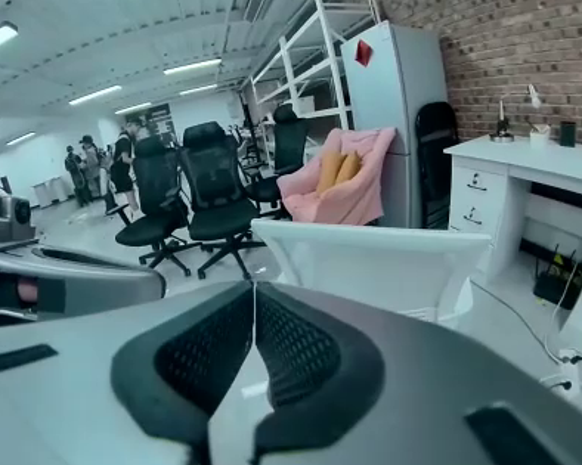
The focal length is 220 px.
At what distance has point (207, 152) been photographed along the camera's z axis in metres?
1.642

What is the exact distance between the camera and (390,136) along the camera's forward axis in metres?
1.286

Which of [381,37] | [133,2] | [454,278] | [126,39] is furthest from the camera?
[126,39]

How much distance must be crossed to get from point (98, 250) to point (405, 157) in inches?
131.25

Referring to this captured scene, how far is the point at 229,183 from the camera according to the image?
176.6 centimetres

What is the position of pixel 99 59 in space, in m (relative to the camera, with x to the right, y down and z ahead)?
(-3.195, -2.732, 2.171)

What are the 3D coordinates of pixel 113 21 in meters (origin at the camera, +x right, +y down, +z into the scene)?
(-2.262, -2.596, 1.473)

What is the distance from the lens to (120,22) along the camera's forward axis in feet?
5.179

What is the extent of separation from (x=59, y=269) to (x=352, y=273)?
494 mm

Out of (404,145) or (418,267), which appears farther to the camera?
(404,145)

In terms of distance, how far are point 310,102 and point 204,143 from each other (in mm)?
1614

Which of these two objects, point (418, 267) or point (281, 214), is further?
point (281, 214)

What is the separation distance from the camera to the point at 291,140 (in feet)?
6.537

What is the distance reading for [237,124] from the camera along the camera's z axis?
4.291 m

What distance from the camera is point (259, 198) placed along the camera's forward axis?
181.8cm

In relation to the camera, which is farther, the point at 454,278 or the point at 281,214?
the point at 281,214

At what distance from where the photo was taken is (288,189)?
65.08 inches

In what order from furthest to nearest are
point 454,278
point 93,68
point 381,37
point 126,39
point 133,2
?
point 93,68, point 126,39, point 133,2, point 381,37, point 454,278

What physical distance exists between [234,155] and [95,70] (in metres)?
3.859

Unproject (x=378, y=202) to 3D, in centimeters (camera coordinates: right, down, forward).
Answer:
(58.7, -17.8, 146.8)

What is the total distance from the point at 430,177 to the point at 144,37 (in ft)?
12.959

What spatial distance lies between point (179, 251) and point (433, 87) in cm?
251.8

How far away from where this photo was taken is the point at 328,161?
1.612m
